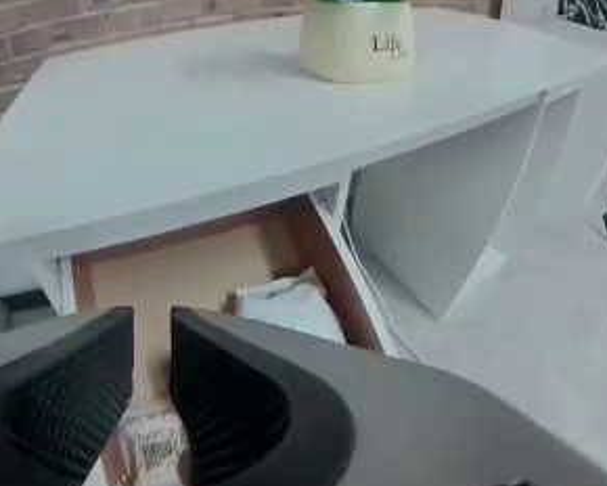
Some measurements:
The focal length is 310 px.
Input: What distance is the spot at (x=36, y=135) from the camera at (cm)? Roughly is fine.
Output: Roughly 21 cm from the viewpoint.
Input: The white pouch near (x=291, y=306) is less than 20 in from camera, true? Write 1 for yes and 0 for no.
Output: 1
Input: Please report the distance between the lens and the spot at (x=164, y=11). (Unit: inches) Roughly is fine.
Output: It's about 21 in away.
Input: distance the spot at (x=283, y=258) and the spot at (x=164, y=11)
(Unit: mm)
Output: roughly 579 mm
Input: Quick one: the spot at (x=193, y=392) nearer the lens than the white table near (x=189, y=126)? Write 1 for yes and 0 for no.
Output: 1
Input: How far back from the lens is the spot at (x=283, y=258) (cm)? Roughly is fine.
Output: The depth is 45 cm.
